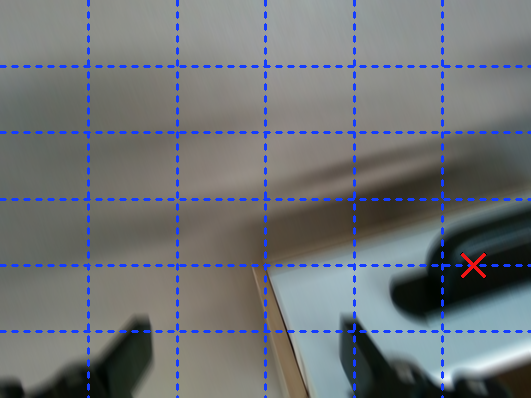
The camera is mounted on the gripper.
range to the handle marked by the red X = 267 mm.
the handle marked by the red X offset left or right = Right: 182 mm.
